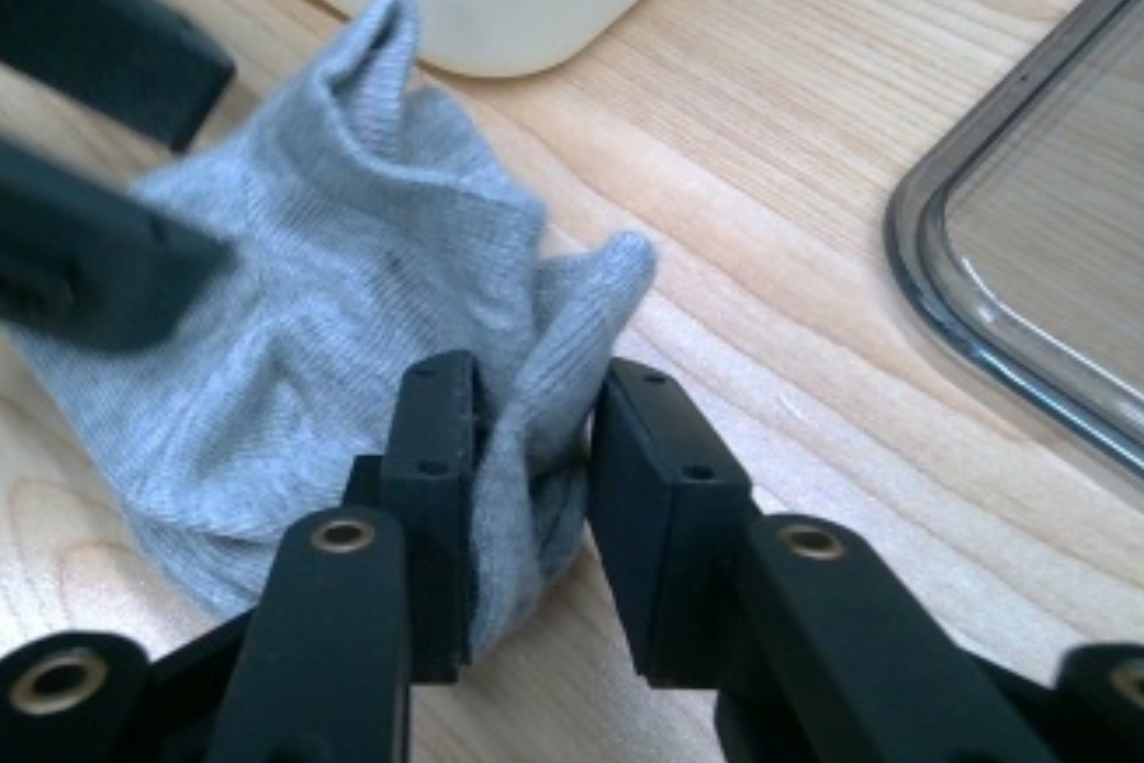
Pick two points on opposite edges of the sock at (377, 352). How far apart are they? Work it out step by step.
True size ≈ 7.0 cm
Endpoints: (162, 568), (533, 197)
Size in pixels = √((533 - 162)² + (568 - 197)²) = 525 px
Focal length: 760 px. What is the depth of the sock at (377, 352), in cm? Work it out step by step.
Depth = focal length × true size / size in pixels = 760 × 7.0 / 525 = 10.1 cm
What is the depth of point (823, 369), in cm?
12.8
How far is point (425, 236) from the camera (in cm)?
10.6
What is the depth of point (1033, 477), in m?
0.119
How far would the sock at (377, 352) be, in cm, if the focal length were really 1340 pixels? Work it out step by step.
Depth = focal length × true size / size in pixels = 1340 × 7.0 / 525 = 17.9 cm
